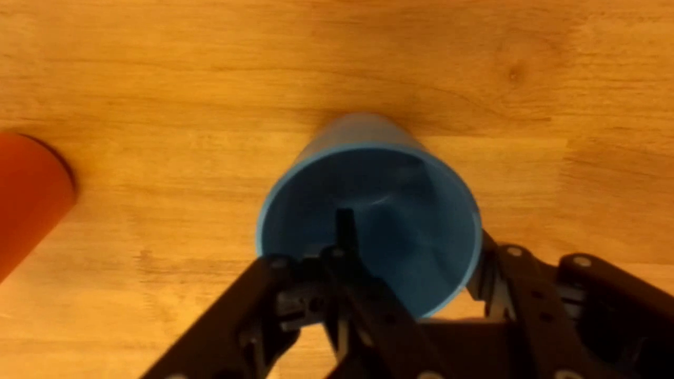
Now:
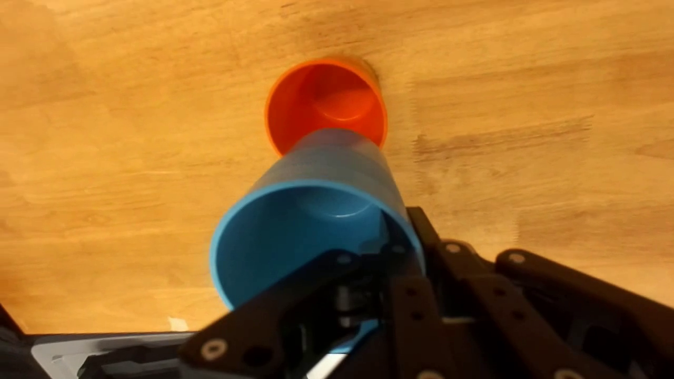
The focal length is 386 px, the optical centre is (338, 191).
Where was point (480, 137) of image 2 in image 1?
[221, 264]
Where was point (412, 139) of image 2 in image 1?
[134, 254]
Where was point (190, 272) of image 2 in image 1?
out of view
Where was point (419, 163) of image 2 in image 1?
[146, 284]
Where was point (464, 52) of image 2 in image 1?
[189, 161]
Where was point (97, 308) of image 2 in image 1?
out of view
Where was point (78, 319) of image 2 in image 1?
out of view
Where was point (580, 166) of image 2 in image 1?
hidden
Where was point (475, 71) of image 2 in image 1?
[206, 186]
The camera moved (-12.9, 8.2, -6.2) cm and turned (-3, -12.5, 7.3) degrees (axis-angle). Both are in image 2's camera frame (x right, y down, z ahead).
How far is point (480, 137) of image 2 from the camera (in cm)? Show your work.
Match in image 1: (221, 264)
Lens distortion: small
Without the rotation = (221, 264) rotated by (3, 12.5, -7.3) degrees = (317, 249)
Parallax in x = 317 − 480 = -163 px
Pixels from centre = 317 − 338 = -21 px
Depth = (focal length × move right − pixels from centre × move ahead) ÷ parallax = (386 × (-12.9) − (-21) × (-6.2)) ÷ (-163) = (-4979.4 − 130.2) ÷ (-163) = -5109.6 ÷ (-163) = 31.3 cm
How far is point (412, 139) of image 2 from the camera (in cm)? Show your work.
Match in image 1: (134, 254)
Lens distortion: small
Without the rotation = (134, 254) rotated by (3, 12.5, -7.3) degrees = (240, 247)
Parallax in x = 240 − 412 = -172 px
Pixels from centre = 240 − 338 = -98 px
Depth = (focal length × move right − pixels from centre × move ahead) ÷ parallax = (386 × (-12.9) − (-98) × (-6.2)) ÷ (-172) = (-4979.4 − 607.6) ÷ (-172) = -5587 ÷ (-172) = 32.5 cm
